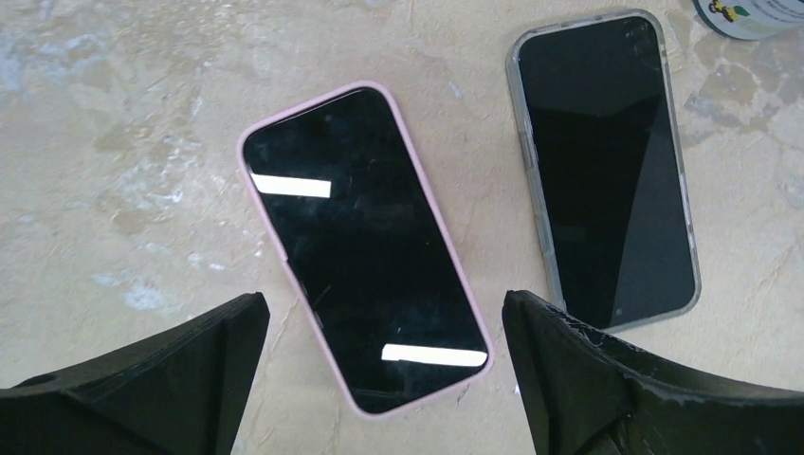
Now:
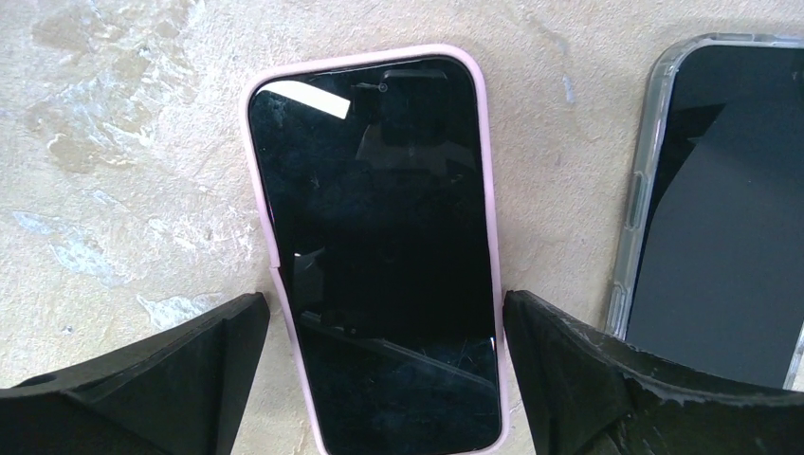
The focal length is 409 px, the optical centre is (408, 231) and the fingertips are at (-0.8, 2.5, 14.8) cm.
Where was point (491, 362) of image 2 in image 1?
[462, 297]
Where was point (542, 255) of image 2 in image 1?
[477, 209]
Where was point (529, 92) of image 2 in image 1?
[429, 98]
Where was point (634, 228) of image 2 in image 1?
[532, 169]
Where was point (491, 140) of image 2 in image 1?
[412, 138]
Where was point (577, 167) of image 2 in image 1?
[480, 139]
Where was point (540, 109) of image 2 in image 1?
[441, 107]
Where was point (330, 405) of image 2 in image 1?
[349, 362]
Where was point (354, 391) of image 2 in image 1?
[365, 347]
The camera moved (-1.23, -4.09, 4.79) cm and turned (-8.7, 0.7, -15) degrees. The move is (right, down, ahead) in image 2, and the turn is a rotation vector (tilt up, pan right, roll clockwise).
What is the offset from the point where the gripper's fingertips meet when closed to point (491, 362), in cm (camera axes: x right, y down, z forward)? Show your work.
Match in image 1: (462, 297)
Lens distortion: small
Without the rotation = (462, 297) rotated by (8.7, -0.7, 15) degrees = (446, 246)
Parallax in y = 246 - 362 = -116 px
Pixels from centre = 246 - 231 = 15 px
Depth = (focal length * move down - pixels from centre * move ahead) / parallax = (409 * (-4.09) - 15 * 4.79) / (-116) = (-1672.81 - 71.85) / (-116) = -1744.66 / (-116) = 15.0 cm
Right of the camera = (x - centre x) * depth / focal length = (491 - 408) * 15.0 / 409 = 3.0 cm
Down from the camera = (y - centre y) * depth / focal length = (362 - 231) * 15.0 / 409 = 4.8 cm
From the fingertips = (right, down, depth) - fingertips = (3.0, 4.8, 15.0) - (-0.8, 2.5, 14.8) = (3.8, 2.3, 0.2) cm
Between the fingers? maybe
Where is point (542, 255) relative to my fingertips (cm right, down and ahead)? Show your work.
Match in image 1: (477, 209)
Lens distortion: small
Without the rotation = (477, 209) rotated by (8.7, -0.7, 15) degrees = (485, 165)
Parallax in y = 165 - 255 = -90 px
Pixels from centre = 165 - 231 = -66 px
Depth = (focal length * move down - pixels from centre * move ahead) / parallax = (409 * (-4.09) - (-66) * 4.79) / (-90) = (-1672.81 - (-316.14)) / (-90) = -1356.67 / (-90) = 15.1 cm
Right of the camera = (x - centre x) * depth / focal length = (542 - 408) * 15.1 / 409 = 4.9 cm
Down from the camera = (y - centre y) * depth / focal length = (255 - 231) * 15.1 / 409 = 0.9 cm
From the fingertips = (right, down, depth) - fingertips = (4.9, 0.9, 15.1) - (-0.8, 2.5, 14.8) = (5.7, -1.6, 0.3) cm
Between the fingers? no
